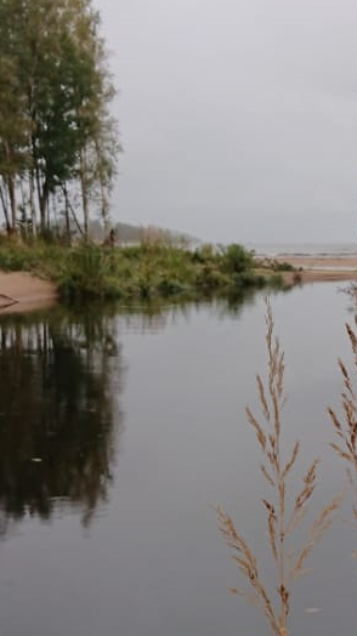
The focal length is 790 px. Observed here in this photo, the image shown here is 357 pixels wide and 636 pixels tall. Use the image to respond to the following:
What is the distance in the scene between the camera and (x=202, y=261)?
1394 inches

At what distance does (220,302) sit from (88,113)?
640 inches

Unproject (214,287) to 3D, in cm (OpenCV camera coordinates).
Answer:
(159, -122, 3432)

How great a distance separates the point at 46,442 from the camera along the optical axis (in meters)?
7.88

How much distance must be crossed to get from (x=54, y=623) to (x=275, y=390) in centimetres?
308

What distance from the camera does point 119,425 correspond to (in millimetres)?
8776

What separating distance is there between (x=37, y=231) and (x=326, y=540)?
129 ft

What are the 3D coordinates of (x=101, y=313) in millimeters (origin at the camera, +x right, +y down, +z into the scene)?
(-2139, -36, 22794)

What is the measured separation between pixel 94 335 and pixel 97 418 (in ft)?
27.0

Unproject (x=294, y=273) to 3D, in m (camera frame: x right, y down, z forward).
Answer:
(6.98, -2.51, 47.39)

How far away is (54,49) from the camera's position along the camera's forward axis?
38.9 meters

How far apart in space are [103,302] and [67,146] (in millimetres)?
16597

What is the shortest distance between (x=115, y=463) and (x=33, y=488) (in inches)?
42.8

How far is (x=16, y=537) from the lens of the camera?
5356 mm

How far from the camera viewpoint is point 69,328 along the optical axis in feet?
60.3

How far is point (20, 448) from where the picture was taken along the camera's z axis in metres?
7.64

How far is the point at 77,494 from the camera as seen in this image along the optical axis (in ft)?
20.7

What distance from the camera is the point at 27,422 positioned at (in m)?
8.69
